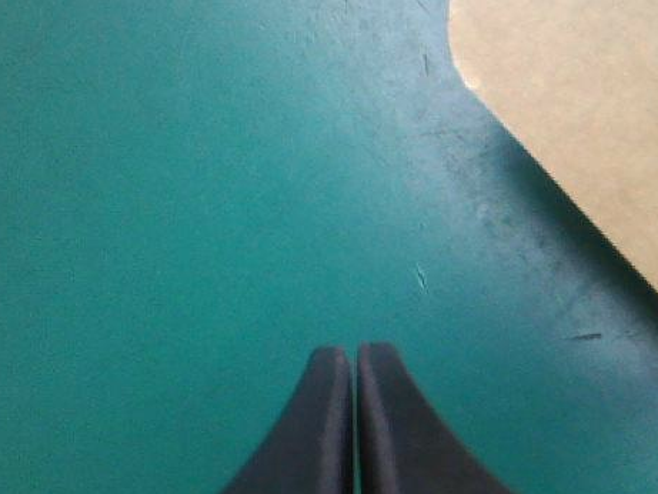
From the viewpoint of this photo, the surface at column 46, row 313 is 261 millimetres away.
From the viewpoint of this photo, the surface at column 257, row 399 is 238 millimetres away.
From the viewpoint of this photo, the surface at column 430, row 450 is 84 millimetres away.
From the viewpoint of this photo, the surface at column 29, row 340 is 262 millimetres away.
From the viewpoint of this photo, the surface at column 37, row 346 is 261 millimetres away.
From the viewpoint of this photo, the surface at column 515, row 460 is 215 millimetres away.
